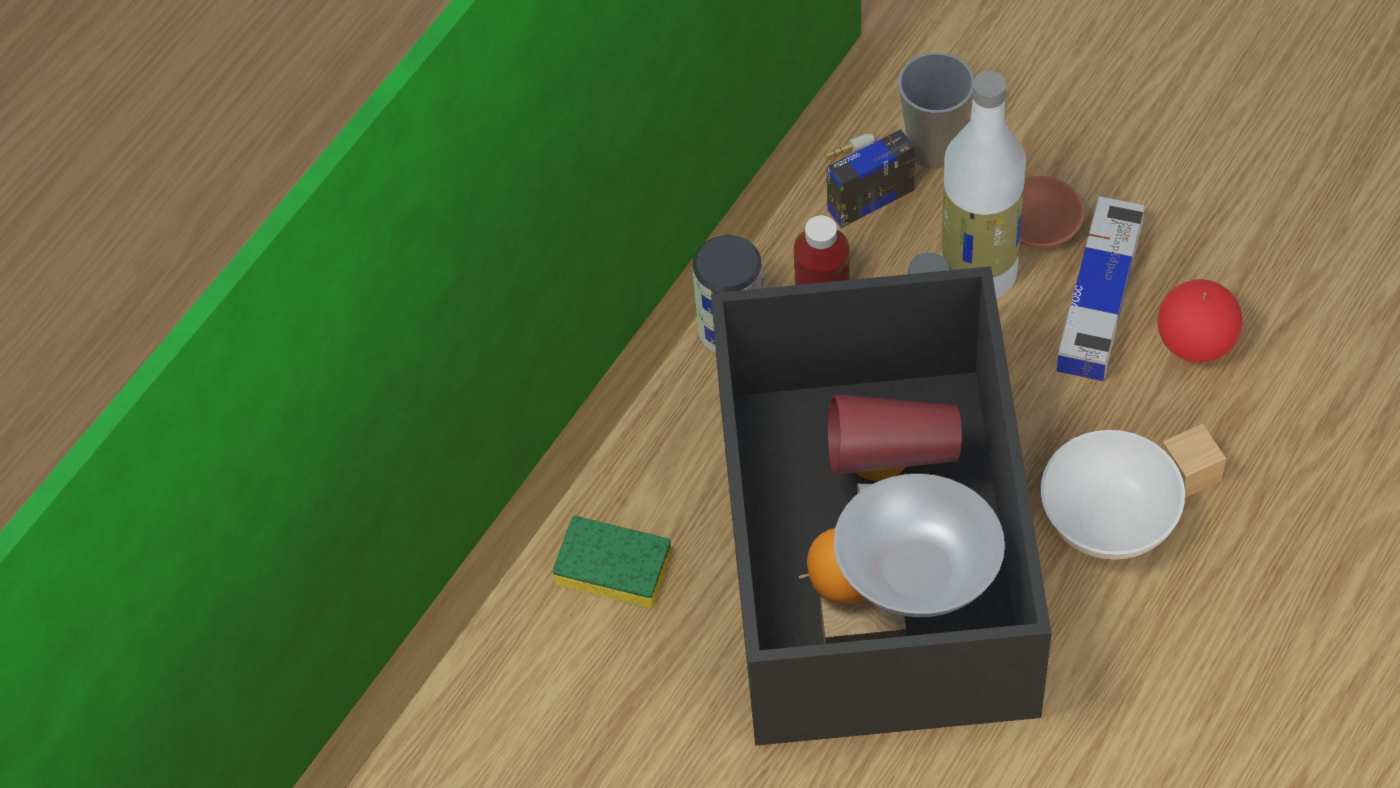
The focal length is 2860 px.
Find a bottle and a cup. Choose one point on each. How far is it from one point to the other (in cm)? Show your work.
Bottle: at (821, 253), depth ≈ 275.0 cm
Cup: at (934, 103), depth ≈ 290.5 cm
Gap across the image ≈ 20.1 cm
Depth gap = 290.5 - 275.0 = 15.5 cm
Total distance = sqrt(gap across the image^2 + depth gap^2) = sqrt(20.1^2 + 15.5^2) = 25.4 cm
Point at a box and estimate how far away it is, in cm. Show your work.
Position in the image: (870, 178)
Edge pixels: (827, 200), (914, 156)
Apparent span = sqrt((914 - 827)^2 + (200 - 156)^2) = 97 px
Physical span ≈ 9.7 cm
Depth = focal length * physical span / apparent span = 2860 * 9.7 / 97 = 286.0 cm
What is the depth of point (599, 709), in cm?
261.2
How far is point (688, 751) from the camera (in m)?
2.586
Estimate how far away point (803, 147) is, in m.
3.721
